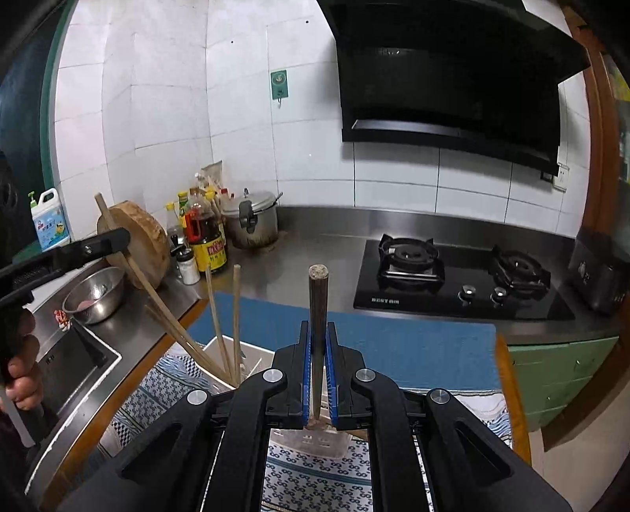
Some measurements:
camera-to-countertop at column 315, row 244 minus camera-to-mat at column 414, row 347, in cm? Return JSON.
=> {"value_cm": 52.5}
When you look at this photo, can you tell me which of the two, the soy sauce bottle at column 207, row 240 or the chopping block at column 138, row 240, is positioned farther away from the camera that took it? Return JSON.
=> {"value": "soy sauce bottle"}
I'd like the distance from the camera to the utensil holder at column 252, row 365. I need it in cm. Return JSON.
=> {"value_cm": 28.9}
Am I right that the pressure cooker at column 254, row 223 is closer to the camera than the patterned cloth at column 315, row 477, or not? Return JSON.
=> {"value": false}
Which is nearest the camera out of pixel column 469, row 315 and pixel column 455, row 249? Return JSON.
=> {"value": "pixel column 469, row 315"}
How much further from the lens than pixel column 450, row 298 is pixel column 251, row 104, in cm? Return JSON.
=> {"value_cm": 28.2}
